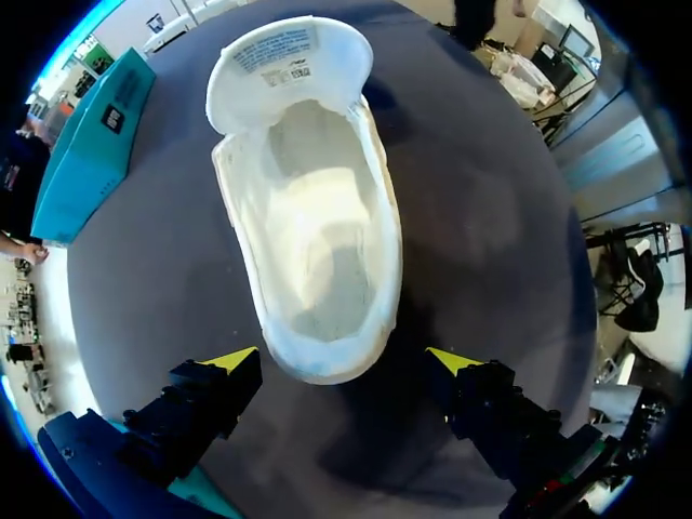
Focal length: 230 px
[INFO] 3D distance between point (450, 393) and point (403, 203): 169 mm.
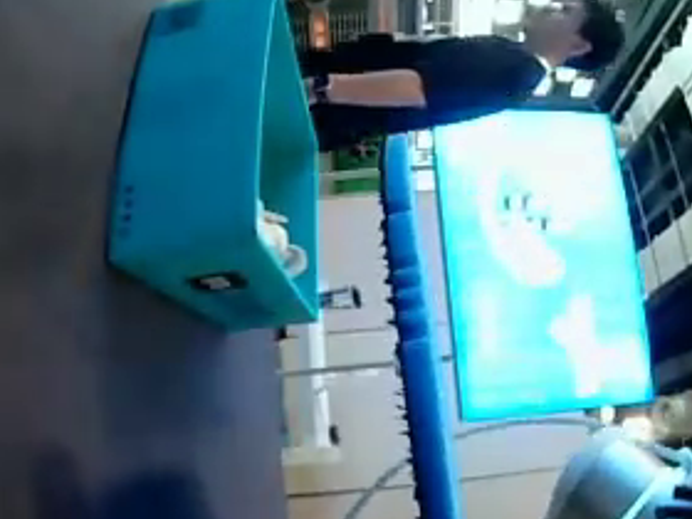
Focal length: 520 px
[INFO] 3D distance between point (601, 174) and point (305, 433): 1402 mm.
